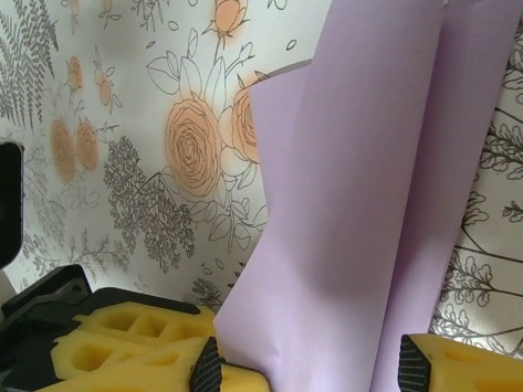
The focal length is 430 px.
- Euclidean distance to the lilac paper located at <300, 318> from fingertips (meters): 0.02
